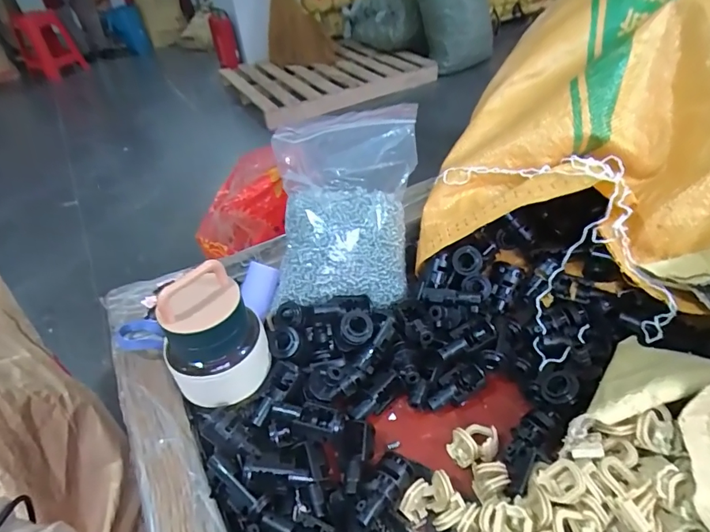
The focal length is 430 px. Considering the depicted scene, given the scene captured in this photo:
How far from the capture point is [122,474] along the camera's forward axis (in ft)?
2.652

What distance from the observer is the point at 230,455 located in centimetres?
31.7

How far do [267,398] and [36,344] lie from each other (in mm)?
675

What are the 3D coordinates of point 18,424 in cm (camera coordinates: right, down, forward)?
(-49.7, 23.5, 63.9)

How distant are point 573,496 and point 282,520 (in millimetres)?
182

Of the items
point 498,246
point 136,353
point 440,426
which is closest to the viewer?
point 440,426

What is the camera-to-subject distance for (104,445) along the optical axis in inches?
30.55

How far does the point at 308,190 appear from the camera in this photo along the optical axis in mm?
422

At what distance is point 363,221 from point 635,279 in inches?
8.81

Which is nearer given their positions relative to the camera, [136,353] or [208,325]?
[208,325]

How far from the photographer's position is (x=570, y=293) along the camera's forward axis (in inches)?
16.18

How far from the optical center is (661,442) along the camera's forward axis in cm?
27.4

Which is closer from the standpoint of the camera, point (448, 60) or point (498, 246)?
point (498, 246)

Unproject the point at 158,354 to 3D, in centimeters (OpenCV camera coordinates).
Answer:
(-18.1, 8.2, 39.9)

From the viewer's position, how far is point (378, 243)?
1.315ft

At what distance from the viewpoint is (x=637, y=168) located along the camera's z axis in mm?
385

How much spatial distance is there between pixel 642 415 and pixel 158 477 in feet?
1.098

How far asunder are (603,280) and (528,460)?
7.64 inches

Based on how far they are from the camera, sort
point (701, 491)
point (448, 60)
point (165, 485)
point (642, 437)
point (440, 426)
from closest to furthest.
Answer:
point (701, 491) < point (642, 437) < point (165, 485) < point (440, 426) < point (448, 60)

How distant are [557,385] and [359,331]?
157mm

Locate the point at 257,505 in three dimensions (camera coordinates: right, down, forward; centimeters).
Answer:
(-6.4, 15.9, 28.6)

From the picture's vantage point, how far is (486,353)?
353mm
